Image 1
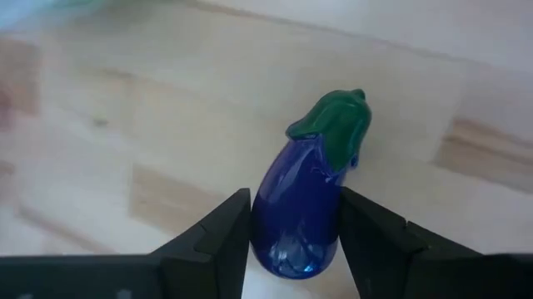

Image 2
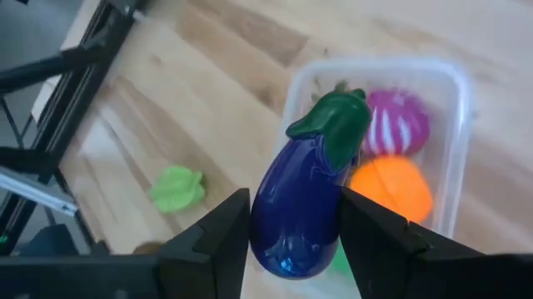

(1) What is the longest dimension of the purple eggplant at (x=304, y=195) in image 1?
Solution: 7 cm
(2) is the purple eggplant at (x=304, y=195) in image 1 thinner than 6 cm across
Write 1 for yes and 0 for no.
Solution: 1
